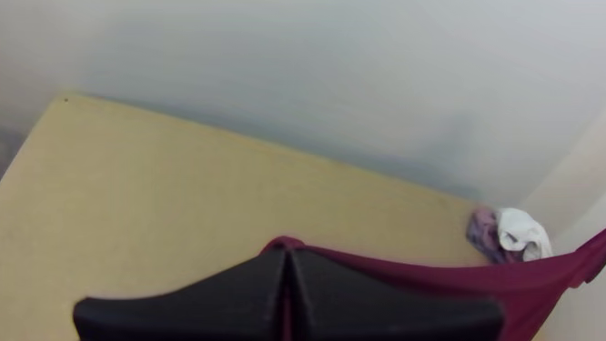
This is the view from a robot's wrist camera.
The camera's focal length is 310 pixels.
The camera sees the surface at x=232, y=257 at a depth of 17 inches.
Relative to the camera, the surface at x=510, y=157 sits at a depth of 32 inches.
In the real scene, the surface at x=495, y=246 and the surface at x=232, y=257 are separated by 25 inches, point to point.
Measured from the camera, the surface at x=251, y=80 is 21 inches away.
